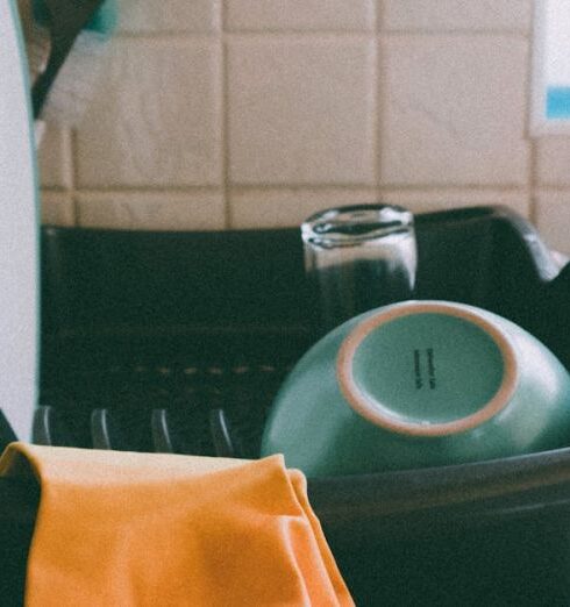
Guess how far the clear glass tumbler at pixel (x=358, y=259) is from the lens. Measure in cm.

approx. 70.2 cm

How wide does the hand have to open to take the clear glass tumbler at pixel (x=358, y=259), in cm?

approx. 7.2 cm

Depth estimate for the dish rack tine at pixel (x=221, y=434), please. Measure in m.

approx. 0.690 m

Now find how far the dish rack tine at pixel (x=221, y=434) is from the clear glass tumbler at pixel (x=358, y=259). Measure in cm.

approx. 11.2 cm

